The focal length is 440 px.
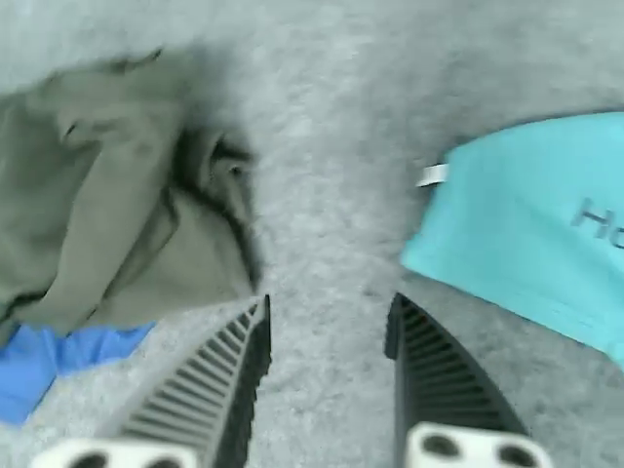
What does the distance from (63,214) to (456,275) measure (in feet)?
0.664

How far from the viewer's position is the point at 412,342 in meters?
0.108

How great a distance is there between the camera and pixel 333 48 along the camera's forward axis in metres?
0.223

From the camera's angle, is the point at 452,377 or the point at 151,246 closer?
the point at 452,377

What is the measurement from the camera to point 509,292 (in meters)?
0.214

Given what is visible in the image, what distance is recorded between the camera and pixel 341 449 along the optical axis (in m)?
0.258

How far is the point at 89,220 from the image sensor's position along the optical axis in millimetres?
206

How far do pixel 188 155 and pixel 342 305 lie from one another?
118mm

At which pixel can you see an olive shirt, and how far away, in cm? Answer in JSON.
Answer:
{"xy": [108, 224], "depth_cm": 20.8}

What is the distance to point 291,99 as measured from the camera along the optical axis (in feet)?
0.754

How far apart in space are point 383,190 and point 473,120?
5.7 centimetres

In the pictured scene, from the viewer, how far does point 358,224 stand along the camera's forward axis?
0.242m

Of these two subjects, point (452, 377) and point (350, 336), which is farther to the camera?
point (350, 336)

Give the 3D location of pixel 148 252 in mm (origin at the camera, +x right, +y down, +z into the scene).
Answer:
(-79, 10, 227)

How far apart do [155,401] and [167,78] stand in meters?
0.174

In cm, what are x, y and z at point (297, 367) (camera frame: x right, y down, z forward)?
(-0.3, 7.8, 25.7)

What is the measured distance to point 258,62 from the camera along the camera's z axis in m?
0.226
